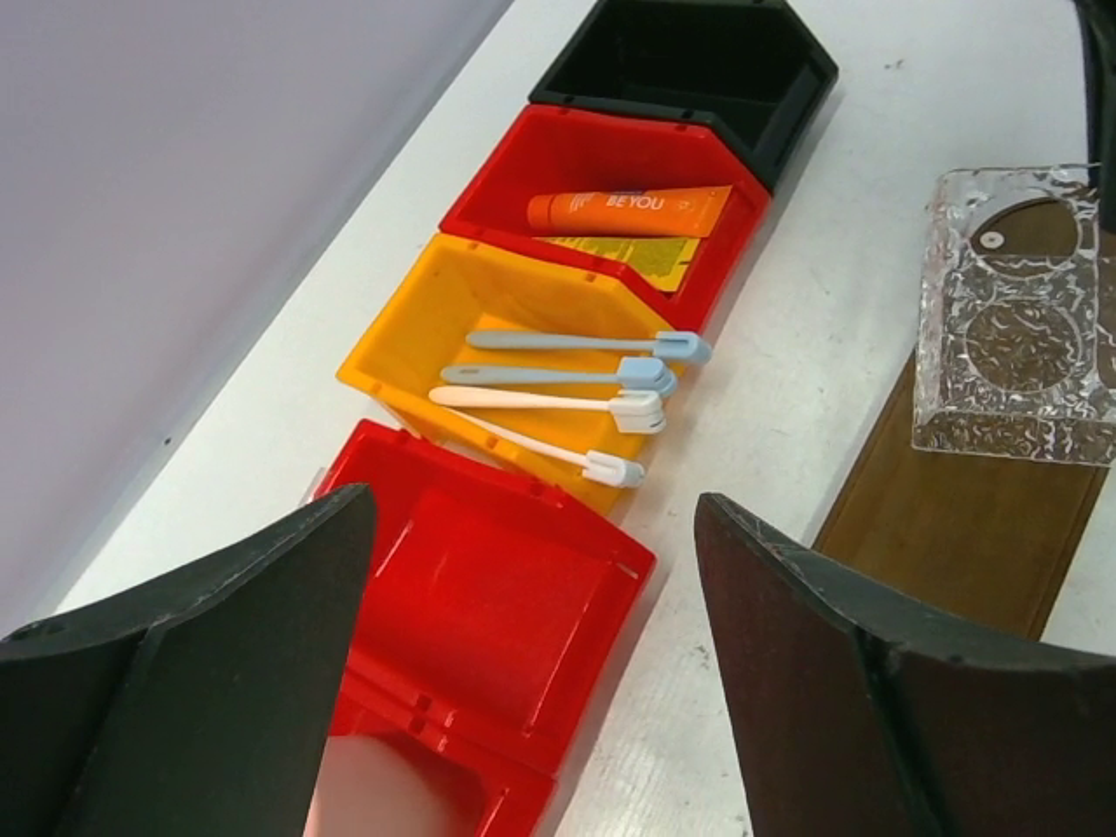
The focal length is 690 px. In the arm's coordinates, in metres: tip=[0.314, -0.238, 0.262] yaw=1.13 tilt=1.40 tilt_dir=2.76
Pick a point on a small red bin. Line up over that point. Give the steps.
Small red bin: at (560, 149)
Where the gripper would land: (688, 684)
Offset right in the image ~ -0.054 m
Offset up in the image ~ 0.357 m
Image right, in the arm's axes = (cos(yaw), sin(yaw)) = (cos(1.13), sin(1.13)) = (0.427, 0.904)
Image up, in the arm's axes = (-sin(yaw), cos(yaw)) = (-0.904, 0.427)
Move = offset right * image right + offset up * image up = -0.054 * (0.427, 0.904) + 0.357 * (-0.904, 0.427) = (-0.346, 0.104) m
Target = tip + move = (0.314, -0.238) + (-0.346, 0.104) = (-0.032, -0.134) m
Distance to move = sqrt((-0.346)**2 + 0.104**2) = 0.361 m
Lined up before moving (within 0.02 m)? 0.361 >= 0.02, so no
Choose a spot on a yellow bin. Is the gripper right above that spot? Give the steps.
Yellow bin: at (466, 286)
Where the gripper would land: (688, 684)
Offset right in the image ~ -0.127 m
Offset up in the image ~ 0.260 m
Image right, in the arm's axes = (cos(yaw), sin(yaw)) = (cos(1.13), sin(1.13)) = (0.427, 0.904)
Image up, in the arm's axes = (-sin(yaw), cos(yaw)) = (-0.904, 0.427)
Move = offset right * image right + offset up * image up = -0.127 * (0.427, 0.904) + 0.260 * (-0.904, 0.427) = (-0.289, -0.004) m
Target = tip + move = (0.314, -0.238) + (-0.289, -0.004) = (0.025, -0.242) m
Distance to move = sqrt((-0.289)**2 + (-0.004)**2) = 0.289 m
Lined up (within 0.02 m)? 0.289 >= 0.02, so no
